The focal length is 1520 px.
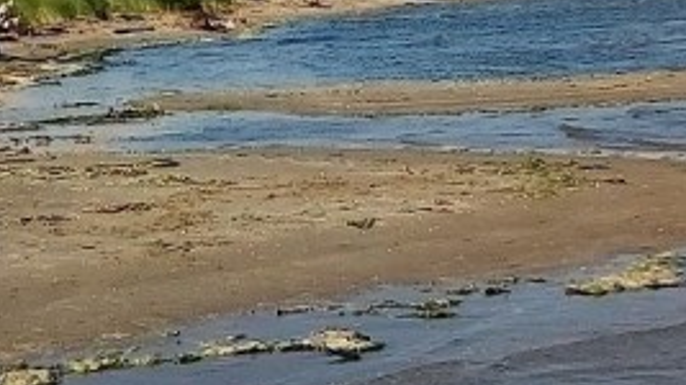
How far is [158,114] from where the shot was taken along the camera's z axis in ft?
82.1

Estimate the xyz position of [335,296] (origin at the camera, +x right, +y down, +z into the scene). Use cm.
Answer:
(-5, 67, 992)

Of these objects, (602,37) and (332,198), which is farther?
(602,37)

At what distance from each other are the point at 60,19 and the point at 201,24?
26.4 ft

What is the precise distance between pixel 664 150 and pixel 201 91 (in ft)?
45.6

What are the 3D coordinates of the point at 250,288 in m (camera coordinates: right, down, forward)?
(-0.61, 0.64, 10.07)

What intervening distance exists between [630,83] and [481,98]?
13.5ft

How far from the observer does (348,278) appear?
10.4 m

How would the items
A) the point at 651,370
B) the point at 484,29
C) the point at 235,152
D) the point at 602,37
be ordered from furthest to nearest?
the point at 484,29 > the point at 602,37 > the point at 235,152 > the point at 651,370

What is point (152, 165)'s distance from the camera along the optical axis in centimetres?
1698

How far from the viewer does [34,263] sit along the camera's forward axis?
424 inches

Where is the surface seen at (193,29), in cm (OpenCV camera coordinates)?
(-617, -678, 6282)

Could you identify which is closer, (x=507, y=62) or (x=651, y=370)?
(x=651, y=370)

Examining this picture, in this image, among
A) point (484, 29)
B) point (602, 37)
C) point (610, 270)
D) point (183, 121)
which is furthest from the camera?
point (484, 29)

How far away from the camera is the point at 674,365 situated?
26.4 ft

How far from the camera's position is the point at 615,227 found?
12489 millimetres

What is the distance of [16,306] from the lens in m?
9.38

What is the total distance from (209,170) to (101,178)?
52.8 inches

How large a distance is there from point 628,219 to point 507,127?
9.59 meters

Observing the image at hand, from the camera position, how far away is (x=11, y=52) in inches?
1705

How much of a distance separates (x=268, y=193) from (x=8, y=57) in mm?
28036

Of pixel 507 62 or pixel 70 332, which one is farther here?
pixel 507 62

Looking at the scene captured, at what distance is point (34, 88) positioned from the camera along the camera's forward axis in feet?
103
